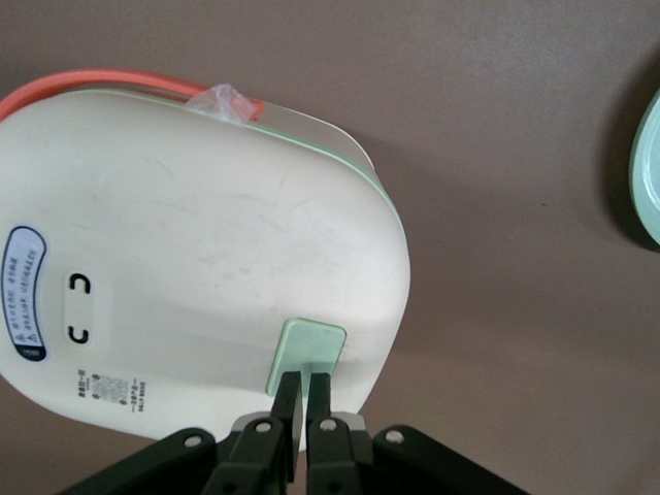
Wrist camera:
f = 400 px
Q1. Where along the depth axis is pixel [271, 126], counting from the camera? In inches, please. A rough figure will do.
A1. 7 in

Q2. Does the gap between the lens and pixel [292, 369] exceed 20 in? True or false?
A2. False

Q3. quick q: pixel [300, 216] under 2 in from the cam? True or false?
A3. False

